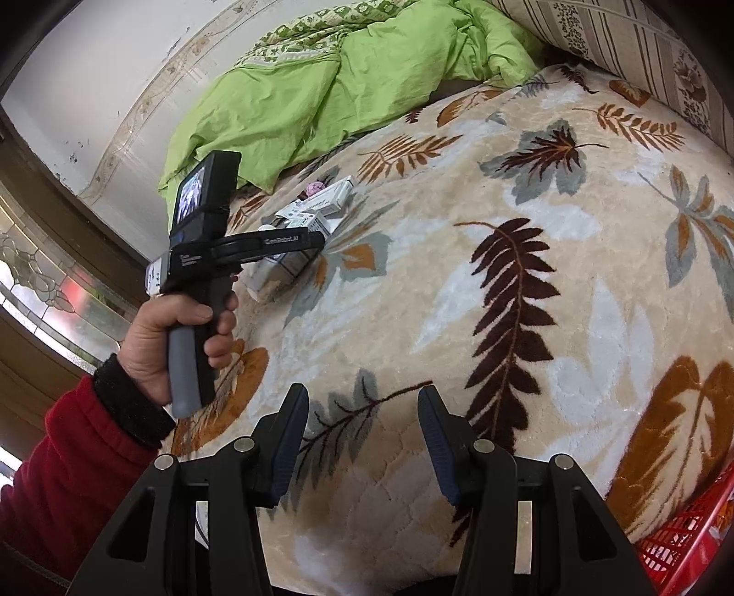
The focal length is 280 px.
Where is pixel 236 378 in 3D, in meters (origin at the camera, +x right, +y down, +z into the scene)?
(-0.124, 0.061, 0.253)

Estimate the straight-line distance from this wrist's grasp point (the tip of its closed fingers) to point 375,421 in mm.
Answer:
40

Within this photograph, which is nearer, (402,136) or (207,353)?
(207,353)

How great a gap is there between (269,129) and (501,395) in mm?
584

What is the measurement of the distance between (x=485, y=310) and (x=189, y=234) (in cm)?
21.9

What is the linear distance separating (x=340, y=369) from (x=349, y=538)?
4.54 inches

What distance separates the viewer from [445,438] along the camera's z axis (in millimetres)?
83

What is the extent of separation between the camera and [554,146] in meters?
0.203

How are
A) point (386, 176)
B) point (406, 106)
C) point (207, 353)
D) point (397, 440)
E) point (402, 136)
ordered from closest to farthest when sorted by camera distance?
point (397, 440), point (207, 353), point (386, 176), point (402, 136), point (406, 106)

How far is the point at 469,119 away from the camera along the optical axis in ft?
1.022

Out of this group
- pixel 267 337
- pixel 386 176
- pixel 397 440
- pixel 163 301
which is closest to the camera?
pixel 397 440

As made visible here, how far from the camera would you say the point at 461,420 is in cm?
9.1

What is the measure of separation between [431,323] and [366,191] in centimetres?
22.0

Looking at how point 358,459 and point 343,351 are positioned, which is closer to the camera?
point 358,459

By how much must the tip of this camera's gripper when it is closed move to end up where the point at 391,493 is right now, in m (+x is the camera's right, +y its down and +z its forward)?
(0.015, 0.060, 0.003)

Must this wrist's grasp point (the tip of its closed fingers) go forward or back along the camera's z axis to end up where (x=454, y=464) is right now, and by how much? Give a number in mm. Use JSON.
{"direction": "back", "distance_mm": 58}

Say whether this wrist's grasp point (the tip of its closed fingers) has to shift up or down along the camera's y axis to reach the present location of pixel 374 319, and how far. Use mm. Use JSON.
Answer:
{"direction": "up", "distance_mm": 34}

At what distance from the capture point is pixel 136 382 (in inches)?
6.58

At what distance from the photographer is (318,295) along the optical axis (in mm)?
261

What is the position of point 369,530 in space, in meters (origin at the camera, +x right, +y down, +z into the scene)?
(0.004, 0.121, 0.126)

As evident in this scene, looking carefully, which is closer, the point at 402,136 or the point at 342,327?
the point at 342,327

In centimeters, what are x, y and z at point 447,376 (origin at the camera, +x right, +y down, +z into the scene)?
(4.8, 3.4, 15.1)

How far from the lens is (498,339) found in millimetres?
146

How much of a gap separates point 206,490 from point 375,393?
122 millimetres

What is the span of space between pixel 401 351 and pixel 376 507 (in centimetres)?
9.8

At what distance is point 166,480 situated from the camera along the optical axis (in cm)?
5.4

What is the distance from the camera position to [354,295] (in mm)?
234
